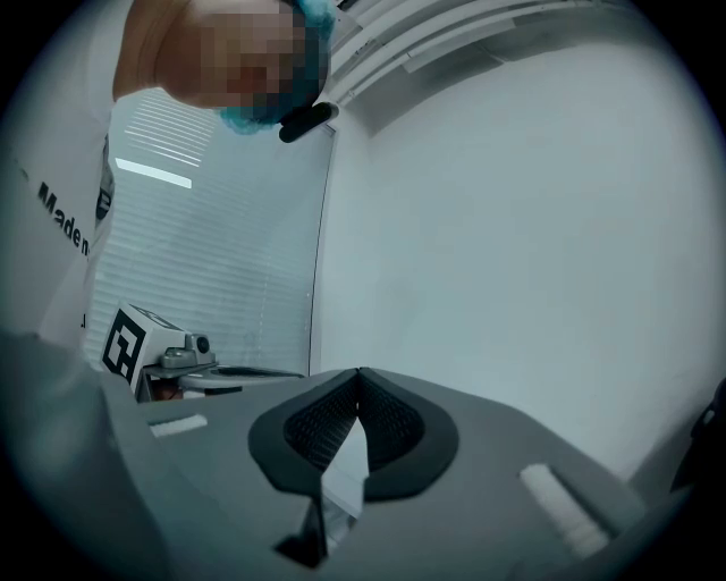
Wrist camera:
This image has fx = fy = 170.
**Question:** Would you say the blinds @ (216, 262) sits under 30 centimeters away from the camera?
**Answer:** Nope

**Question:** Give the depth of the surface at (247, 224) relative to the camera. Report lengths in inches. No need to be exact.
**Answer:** I'd estimate 19 inches.

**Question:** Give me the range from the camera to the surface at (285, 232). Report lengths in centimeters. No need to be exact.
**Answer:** 58 centimeters.

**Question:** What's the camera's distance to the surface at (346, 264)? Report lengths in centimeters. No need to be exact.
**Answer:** Roughly 70 centimeters from the viewpoint.

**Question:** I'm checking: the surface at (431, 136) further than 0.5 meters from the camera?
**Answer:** Yep

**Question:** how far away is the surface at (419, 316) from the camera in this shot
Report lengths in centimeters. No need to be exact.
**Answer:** I'd estimate 61 centimeters.

